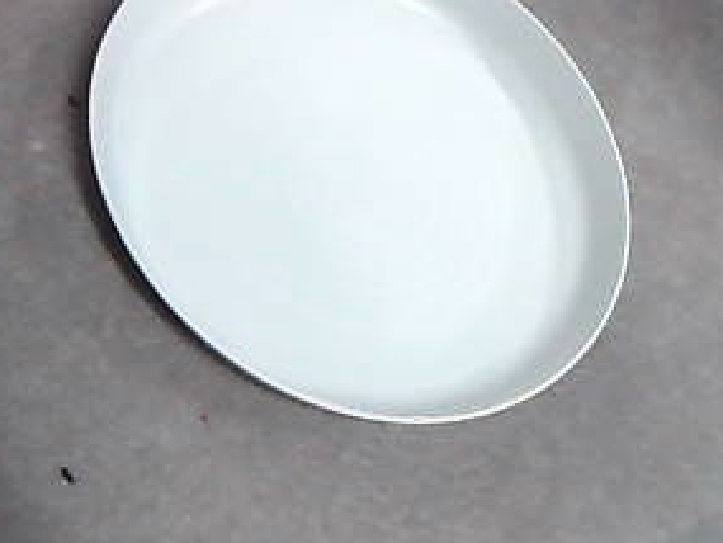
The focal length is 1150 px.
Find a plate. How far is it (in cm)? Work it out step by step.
Location: (173, 24)
Edge pixels: (120, 3), (596, 336)
Size in the image = √((596 - 120)² + (336 - 3)²) = 581 px
Real size ≈ 18.9 cm
Depth = focal length × real size / size in the image = 1150 × 18.9 / 581 = 37.4 cm
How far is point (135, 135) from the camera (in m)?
0.36
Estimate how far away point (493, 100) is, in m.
0.42
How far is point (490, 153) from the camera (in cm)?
41.6
